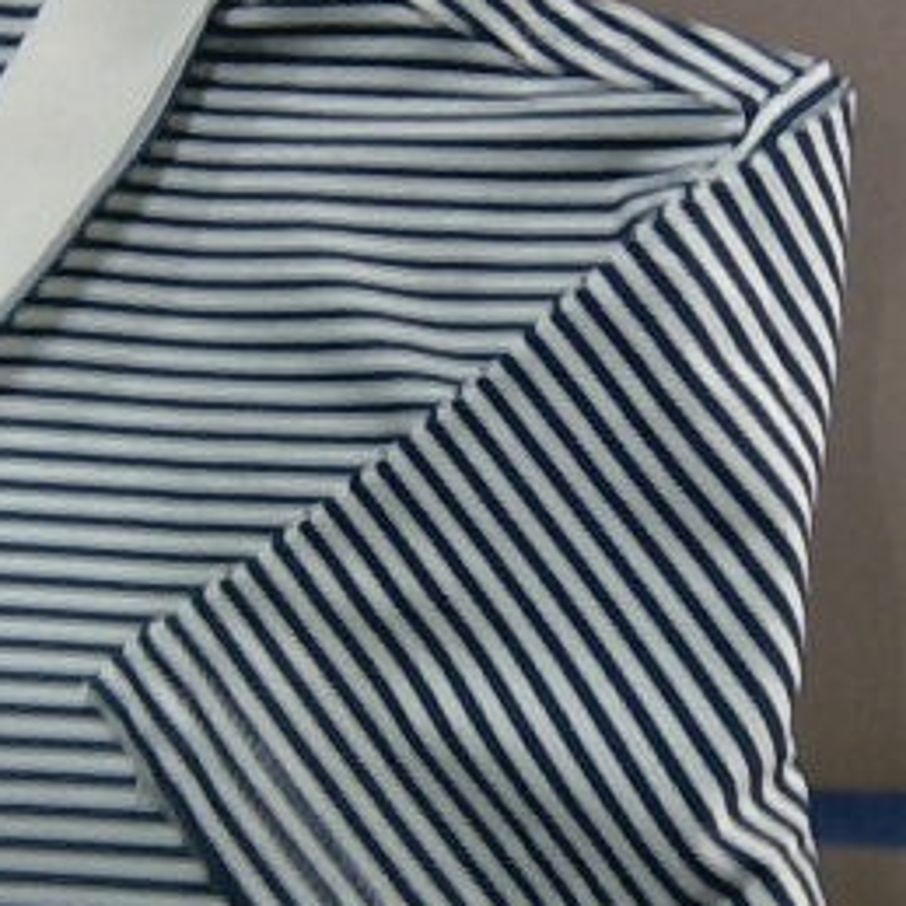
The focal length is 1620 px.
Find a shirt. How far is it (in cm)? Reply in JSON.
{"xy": [152, 397], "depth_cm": 31.5}
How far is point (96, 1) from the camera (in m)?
0.337
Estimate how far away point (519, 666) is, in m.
0.283
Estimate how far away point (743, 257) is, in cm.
28.9
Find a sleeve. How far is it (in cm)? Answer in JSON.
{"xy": [470, 736], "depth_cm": 28.1}
